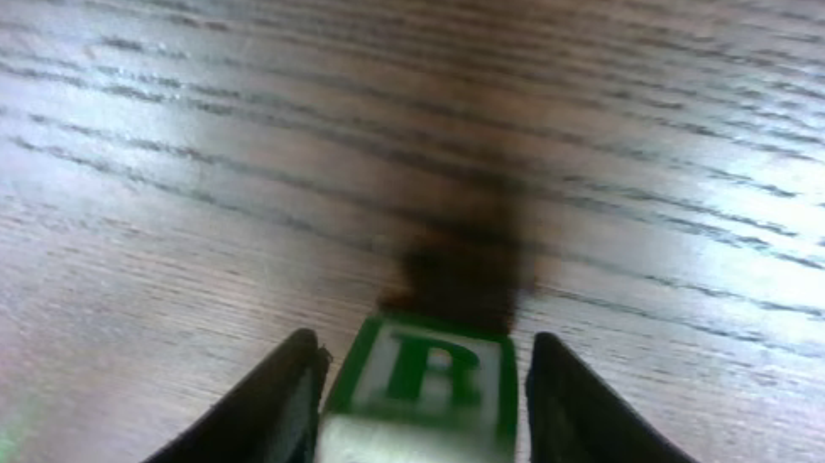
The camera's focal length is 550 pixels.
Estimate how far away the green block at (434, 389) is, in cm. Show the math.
Actual span ≈ 3.0 cm
Opposite edges: (333, 389), (516, 389)
Span in pixels = 516 - 333 = 183 px
Distance from the camera = focal length * actual span / span in pixels = 550 * 3.0 / 183 = 9.0 cm
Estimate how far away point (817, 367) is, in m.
0.096
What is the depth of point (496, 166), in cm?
8.5
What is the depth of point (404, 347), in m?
0.099
